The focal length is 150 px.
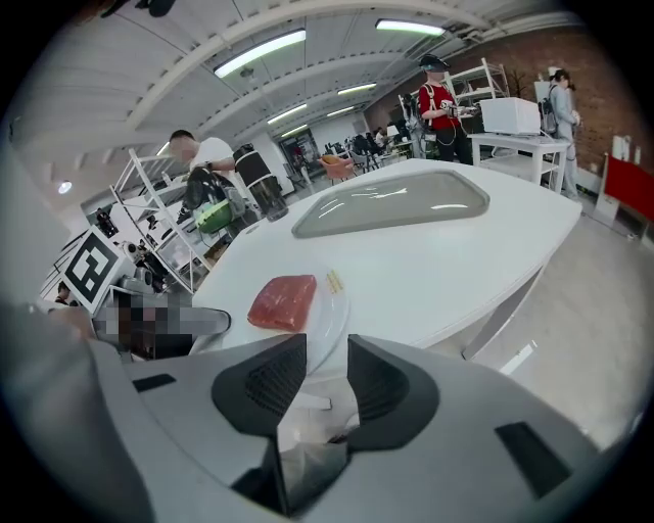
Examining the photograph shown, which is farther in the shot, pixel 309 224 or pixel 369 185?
pixel 369 185

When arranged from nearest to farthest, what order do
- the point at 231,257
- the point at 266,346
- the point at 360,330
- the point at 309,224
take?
the point at 266,346
the point at 360,330
the point at 309,224
the point at 231,257

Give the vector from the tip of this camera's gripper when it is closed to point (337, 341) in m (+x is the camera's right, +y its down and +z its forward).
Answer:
(0.017, 0.014, 0.011)

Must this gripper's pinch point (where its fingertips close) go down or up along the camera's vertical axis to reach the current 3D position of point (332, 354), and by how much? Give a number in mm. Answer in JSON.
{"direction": "down", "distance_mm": 22}

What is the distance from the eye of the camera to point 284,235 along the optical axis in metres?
0.356

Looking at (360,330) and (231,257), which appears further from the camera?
(231,257)

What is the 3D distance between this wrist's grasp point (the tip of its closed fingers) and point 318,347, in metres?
0.021

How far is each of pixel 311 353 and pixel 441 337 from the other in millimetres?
103

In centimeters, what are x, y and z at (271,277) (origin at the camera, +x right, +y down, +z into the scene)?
(-8.6, 2.7, 23.6)

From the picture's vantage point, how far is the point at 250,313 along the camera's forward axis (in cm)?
15.0

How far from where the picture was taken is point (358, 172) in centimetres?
384.1

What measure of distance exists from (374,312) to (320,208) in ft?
1.048

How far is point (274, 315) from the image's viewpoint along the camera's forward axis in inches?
5.33

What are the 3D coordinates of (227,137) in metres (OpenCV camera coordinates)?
(-2.877, -3.593, 3.349)

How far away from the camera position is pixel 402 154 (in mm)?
2846

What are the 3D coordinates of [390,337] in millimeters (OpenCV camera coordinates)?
(50, 60, 107)

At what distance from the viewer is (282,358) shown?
71mm

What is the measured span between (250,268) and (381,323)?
267mm

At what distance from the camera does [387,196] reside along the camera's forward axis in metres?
0.298

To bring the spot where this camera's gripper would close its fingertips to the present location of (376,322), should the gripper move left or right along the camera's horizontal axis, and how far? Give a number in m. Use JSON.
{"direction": "right", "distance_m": 0.049}

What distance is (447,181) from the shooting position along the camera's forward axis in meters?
0.260

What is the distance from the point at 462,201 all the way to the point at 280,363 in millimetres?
304

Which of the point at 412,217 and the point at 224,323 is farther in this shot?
the point at 412,217

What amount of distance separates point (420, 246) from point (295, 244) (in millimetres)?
211

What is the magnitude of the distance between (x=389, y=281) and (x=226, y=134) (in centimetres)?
553.3

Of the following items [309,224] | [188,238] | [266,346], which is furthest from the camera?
[188,238]

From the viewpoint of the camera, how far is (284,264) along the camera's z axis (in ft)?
0.832
